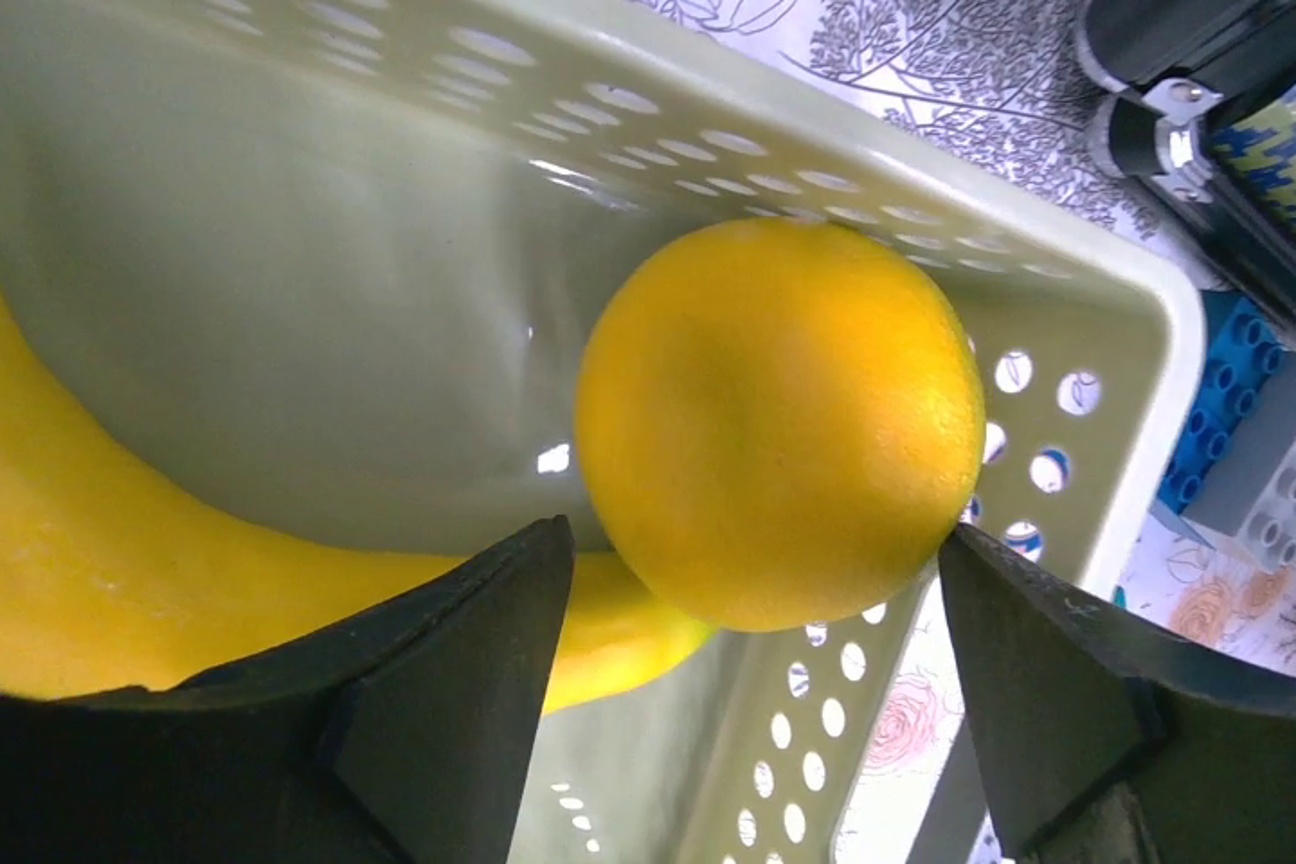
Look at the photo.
Operator: Please tell me whether the light green basket or the yellow banana near (152, 589) is farther from the camera. Use a full sentence.
Robot: Comparing the yellow banana near (152, 589) and the light green basket, the more distant object is the light green basket.
Operator: Is the width of the round yellow fruit near (778, 400) above 0.1 meters? (Y/N)
Robot: N
Operator: Estimate depth: the round yellow fruit near (778, 400). Use a full sentence.
Robot: The camera sees the round yellow fruit near (778, 400) at a depth of 0.121 meters.
